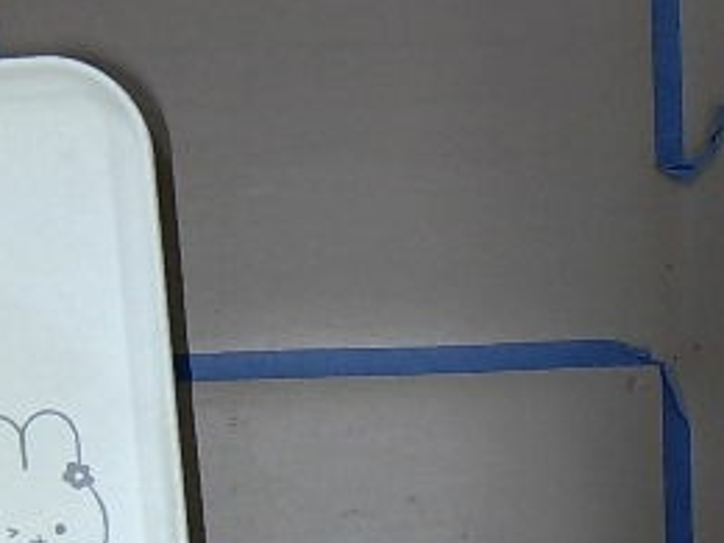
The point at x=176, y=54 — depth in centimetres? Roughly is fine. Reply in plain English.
From the viewpoint of this photo, the point at x=176, y=54 is 48 cm away.

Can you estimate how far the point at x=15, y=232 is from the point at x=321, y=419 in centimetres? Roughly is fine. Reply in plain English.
The real-world distance between the point at x=321, y=419 and the point at x=15, y=232 is approximately 13 cm.

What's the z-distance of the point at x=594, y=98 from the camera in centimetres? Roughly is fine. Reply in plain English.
The distance between the lens and the point at x=594, y=98 is 45 cm.

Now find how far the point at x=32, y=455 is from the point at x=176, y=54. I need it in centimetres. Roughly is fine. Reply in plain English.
The point at x=176, y=54 and the point at x=32, y=455 sit about 15 cm from each other.

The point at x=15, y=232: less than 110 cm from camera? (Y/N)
Y

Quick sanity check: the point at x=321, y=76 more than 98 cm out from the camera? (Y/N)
N

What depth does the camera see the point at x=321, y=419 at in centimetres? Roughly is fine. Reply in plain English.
The photo places the point at x=321, y=419 at a depth of 47 cm.

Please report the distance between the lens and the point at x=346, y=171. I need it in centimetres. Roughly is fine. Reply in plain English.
The distance from the camera to the point at x=346, y=171 is 47 cm.

